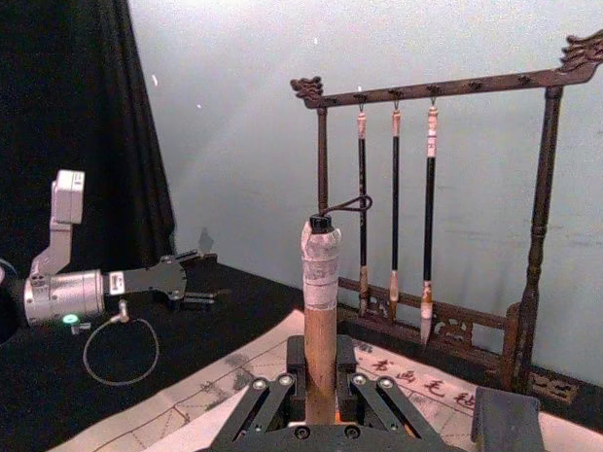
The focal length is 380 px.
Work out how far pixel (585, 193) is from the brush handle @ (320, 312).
~0.414 metres.

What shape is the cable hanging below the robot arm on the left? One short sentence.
It hangs in a rounded loop.

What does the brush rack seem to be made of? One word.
Wood

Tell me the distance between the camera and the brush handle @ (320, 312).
~0.139 metres.

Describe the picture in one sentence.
A gripper holds a wooden stick with a wrapped top in front of a dark rack of hanging calligraphy brushes, with another robot arm at the left.

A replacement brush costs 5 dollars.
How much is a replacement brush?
5 dollars

